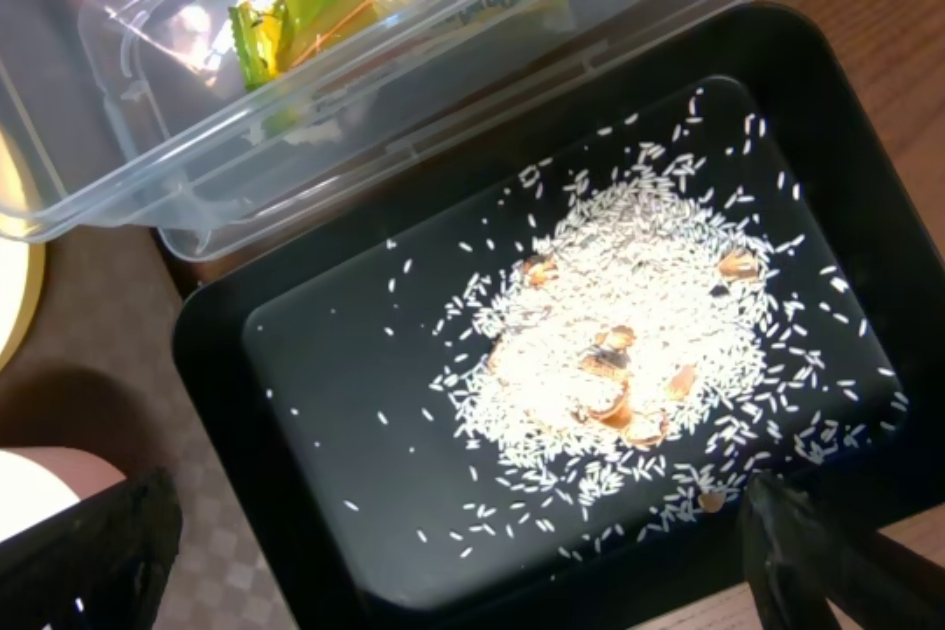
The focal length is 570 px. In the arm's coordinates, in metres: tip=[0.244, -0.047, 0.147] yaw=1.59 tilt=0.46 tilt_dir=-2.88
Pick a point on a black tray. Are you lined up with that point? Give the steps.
Black tray: pixel (317, 412)
Where the gripper would land: (494, 398)
Offset right in the image ~ -0.082 m
Offset up in the image ~ -0.008 m
Image right, in the arm's axes = (cos(yaw), sin(yaw)) = (cos(1.59), sin(1.59)) = (-0.019, 1.000)
Image up, in the arm's axes = (-sin(yaw), cos(yaw)) = (-1.000, -0.019)
Move = offset right * image right + offset up * image up = -0.082 * (-0.019, 1.000) + (-0.008) * (-1.000, -0.019) = (0.010, -0.082) m
Goal = tip + move = (0.244, -0.047) + (0.010, -0.082) = (0.254, -0.129) m
Length of the move = sqrt(0.010**2 + (-0.082)**2) = 0.083 m
Lined up (within 0.02 m)? 0.083 >= 0.02, so no
